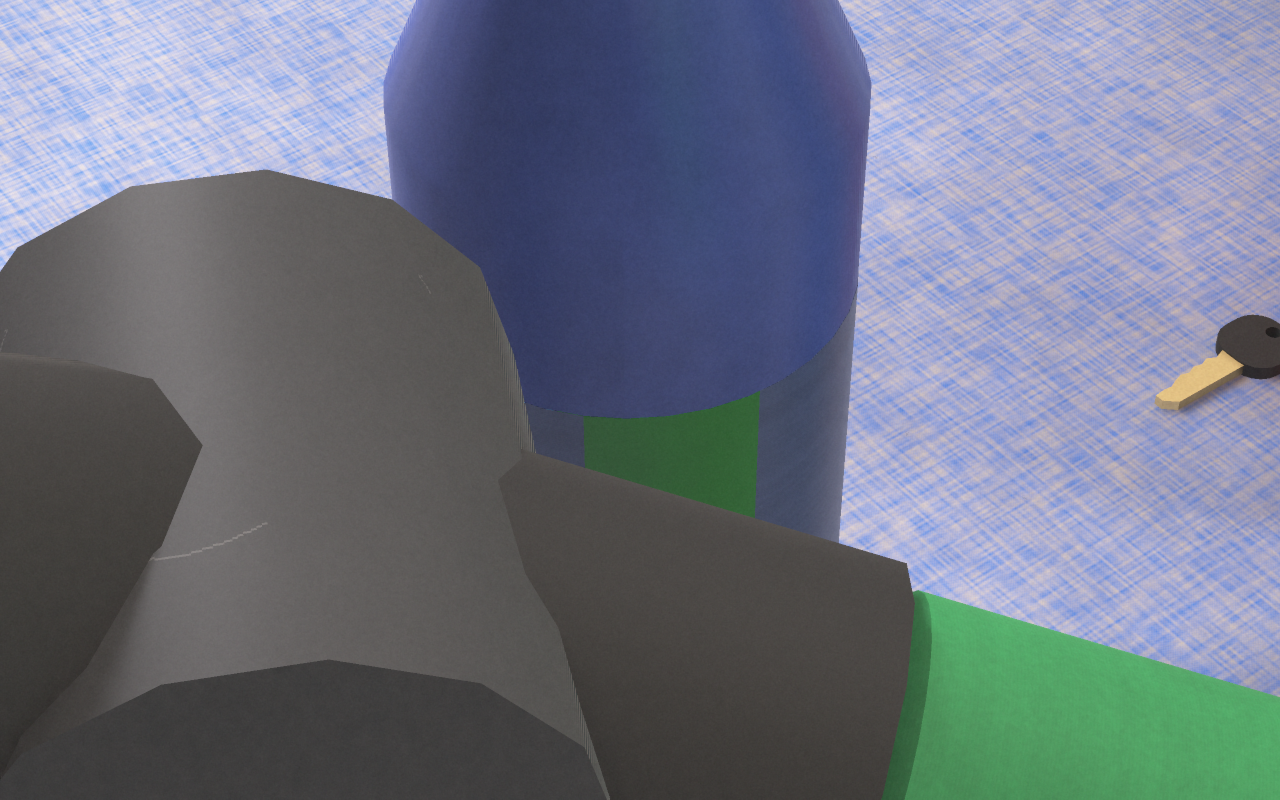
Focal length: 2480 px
The distance between the lens and the key near 1235,357 is 60.9 centimeters.
The camera depth at pixel 823,437 is 41.1 centimeters.
Of the two, pixel 820,467 and pixel 474,123, the one nearest the camera is pixel 474,123.
Pixel 855,450 appears at a camera distance of 59.2 centimeters.
Pixel 448,86 appears at a camera distance of 36.4 centimeters.
Seen from the camera, pixel 407,432 lies at a depth of 26.6 centimeters.
Pixel 446,232 has a depth from the camera of 37.3 centimeters.
